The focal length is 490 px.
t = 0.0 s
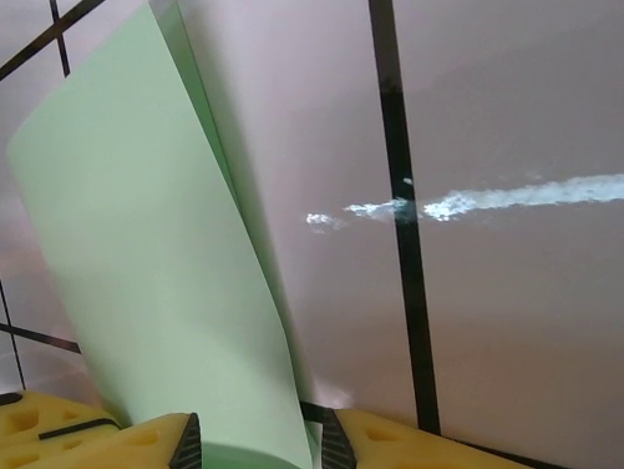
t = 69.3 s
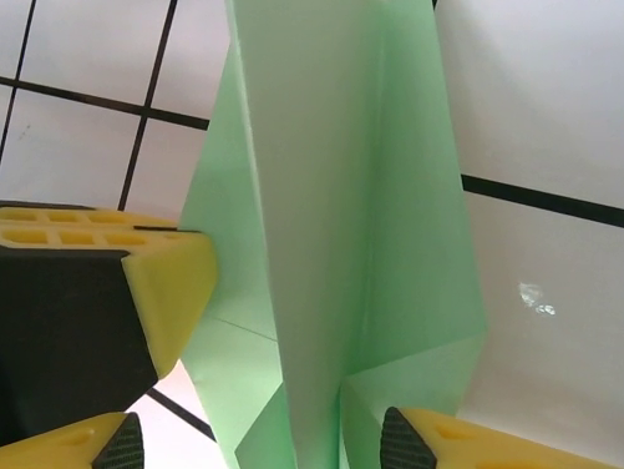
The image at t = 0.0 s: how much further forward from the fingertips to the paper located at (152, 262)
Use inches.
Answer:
1.8
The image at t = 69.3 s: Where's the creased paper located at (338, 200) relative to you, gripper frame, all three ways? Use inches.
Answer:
0.8 right, 1.2 up and 1.8 forward
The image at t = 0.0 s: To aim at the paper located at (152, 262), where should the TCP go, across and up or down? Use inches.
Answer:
1.1 left and 0.5 up
